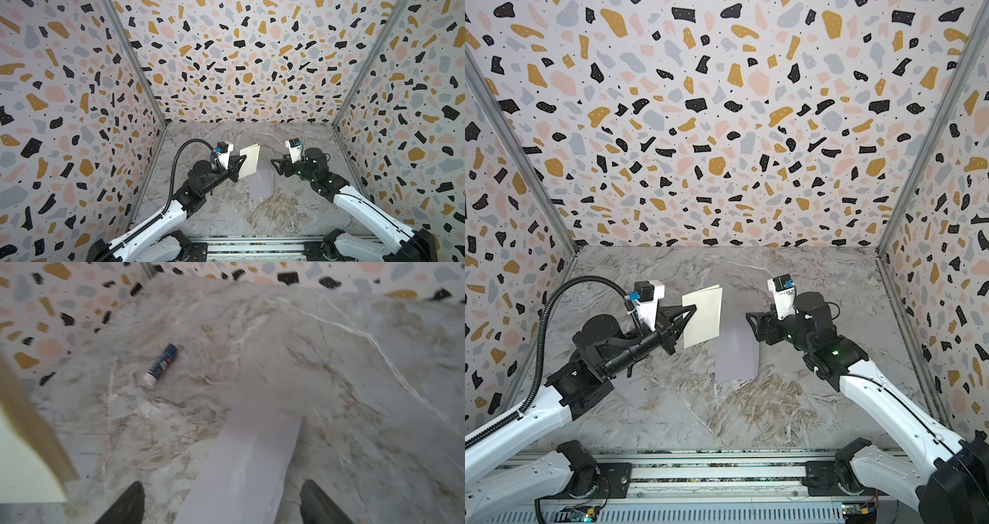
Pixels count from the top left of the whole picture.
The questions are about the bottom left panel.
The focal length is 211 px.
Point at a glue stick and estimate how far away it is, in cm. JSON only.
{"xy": [161, 363], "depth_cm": 46.2}
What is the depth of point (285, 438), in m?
0.322
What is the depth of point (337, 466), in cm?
28.2
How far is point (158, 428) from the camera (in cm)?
39.3
